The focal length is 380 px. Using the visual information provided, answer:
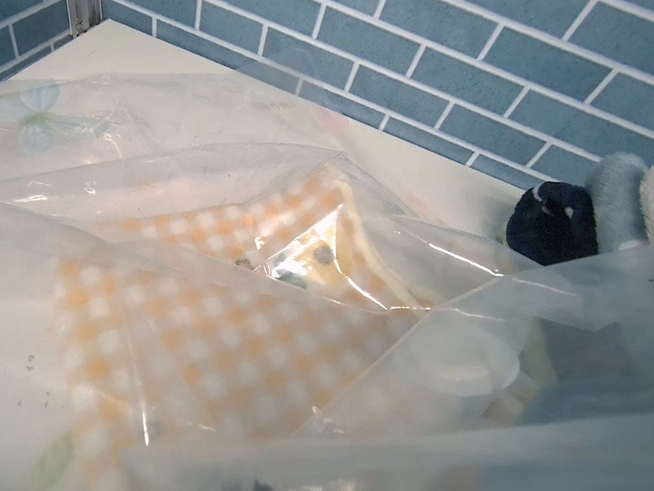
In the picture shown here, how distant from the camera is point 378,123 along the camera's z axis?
1.745ft

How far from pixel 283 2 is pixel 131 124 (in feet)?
0.773

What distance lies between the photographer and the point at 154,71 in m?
0.424

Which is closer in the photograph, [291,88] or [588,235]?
[588,235]

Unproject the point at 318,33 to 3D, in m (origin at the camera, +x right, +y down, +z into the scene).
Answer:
(-0.018, -0.237, 0.477)

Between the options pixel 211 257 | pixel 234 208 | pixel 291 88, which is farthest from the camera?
pixel 291 88

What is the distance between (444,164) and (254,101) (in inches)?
9.42

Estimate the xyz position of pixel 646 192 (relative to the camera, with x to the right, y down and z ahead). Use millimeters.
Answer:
(214, -33, 319)

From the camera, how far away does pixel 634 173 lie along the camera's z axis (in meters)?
0.338

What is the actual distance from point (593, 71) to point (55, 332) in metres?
0.554

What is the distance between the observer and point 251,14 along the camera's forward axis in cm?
47.2

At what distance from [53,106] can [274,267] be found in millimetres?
267

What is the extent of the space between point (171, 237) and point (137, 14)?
1.275ft

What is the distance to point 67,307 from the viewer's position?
20.4 cm

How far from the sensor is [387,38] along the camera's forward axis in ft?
1.551

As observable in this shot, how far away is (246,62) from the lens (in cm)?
50.5

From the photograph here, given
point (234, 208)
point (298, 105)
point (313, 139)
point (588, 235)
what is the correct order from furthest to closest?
point (298, 105) > point (313, 139) > point (588, 235) > point (234, 208)

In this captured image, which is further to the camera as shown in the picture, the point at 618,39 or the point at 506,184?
the point at 506,184

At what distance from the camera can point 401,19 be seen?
0.459 meters

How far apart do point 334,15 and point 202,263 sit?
34.7cm

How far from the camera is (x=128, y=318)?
0.693ft

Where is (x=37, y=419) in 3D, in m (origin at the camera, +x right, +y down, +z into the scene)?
(-0.155, 0.087, 0.168)
